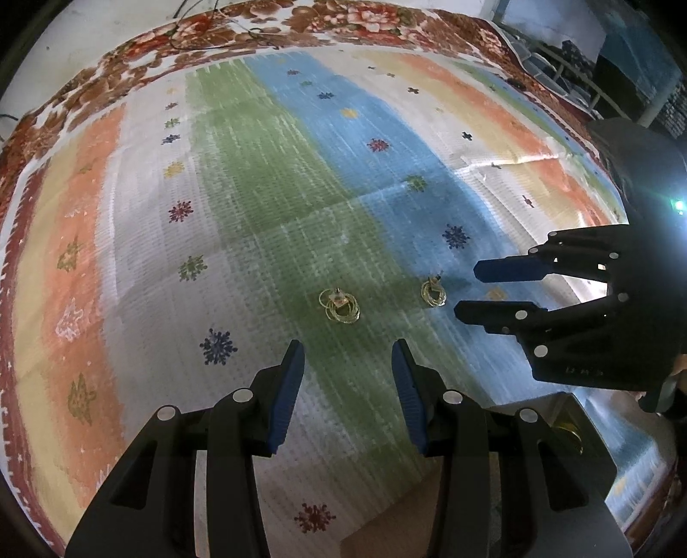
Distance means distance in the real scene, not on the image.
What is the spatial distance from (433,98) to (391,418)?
423 millimetres

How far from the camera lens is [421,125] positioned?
0.879 feet

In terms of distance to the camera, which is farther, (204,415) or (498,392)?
(498,392)

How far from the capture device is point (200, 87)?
267mm

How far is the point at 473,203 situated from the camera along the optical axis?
22.3 cm

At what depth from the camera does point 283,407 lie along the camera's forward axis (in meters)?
0.082

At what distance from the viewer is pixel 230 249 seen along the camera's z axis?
169 mm

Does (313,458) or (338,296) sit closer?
(313,458)

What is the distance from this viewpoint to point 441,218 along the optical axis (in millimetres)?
208

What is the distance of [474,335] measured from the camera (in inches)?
6.64

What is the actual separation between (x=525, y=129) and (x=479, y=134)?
0.628 feet

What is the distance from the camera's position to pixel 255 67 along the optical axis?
1.006 feet

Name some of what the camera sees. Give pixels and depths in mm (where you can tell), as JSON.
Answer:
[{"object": "box", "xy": [576, 429]}, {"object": "striped cloth", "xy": [266, 180], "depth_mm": 199}, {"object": "floral-bordered cloth", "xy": [365, 16]}]

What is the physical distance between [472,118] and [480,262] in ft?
0.935

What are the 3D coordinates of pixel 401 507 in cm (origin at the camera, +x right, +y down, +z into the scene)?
(3.2, 13.6, 11.5)

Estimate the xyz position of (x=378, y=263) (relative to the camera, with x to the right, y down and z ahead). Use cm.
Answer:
(2.1, -1.4, 18.2)

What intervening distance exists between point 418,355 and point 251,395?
4.44 inches

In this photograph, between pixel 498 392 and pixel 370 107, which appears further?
pixel 370 107
